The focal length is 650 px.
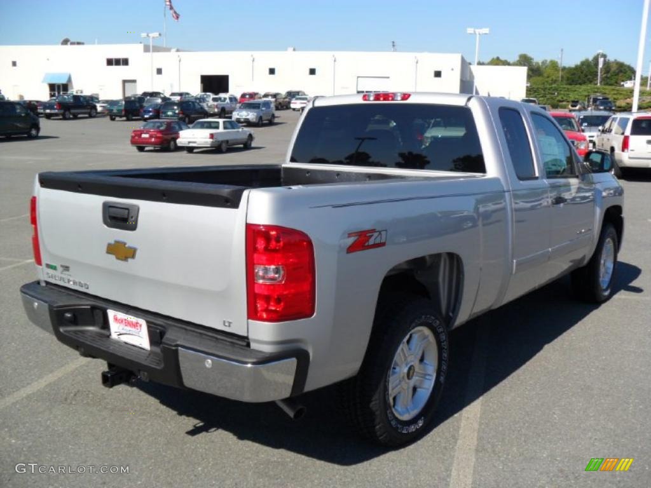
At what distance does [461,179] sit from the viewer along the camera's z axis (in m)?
4.18

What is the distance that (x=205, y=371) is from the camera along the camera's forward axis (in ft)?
9.80

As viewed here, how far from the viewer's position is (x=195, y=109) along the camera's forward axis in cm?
4869

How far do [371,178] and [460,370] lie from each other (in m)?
1.60

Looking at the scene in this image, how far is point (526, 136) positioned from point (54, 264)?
11.6 feet

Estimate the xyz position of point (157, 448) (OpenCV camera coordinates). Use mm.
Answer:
(-943, 1150, 3664)

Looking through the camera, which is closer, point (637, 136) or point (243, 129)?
point (637, 136)

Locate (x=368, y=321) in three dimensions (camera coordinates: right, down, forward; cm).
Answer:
(22, 40, 331)

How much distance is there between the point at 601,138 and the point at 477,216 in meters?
18.9

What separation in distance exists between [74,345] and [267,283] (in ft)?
4.60

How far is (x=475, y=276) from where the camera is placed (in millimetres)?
4184

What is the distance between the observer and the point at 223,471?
3434mm

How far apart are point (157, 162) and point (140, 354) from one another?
22234 mm

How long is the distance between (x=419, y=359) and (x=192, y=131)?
27.3m

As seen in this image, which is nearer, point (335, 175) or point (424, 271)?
point (424, 271)

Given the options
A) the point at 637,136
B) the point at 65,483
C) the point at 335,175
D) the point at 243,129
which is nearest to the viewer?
the point at 65,483

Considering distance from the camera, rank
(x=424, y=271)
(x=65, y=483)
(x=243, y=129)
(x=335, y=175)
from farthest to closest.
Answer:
(x=243, y=129) → (x=335, y=175) → (x=424, y=271) → (x=65, y=483)

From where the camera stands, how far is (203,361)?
2.97 m

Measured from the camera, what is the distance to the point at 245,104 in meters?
51.0

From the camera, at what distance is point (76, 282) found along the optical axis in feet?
12.4

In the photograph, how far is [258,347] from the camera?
2.96 m

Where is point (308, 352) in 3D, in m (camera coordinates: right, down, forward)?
(-0.08, 0.50, 3.03)

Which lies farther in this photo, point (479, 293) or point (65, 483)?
point (479, 293)
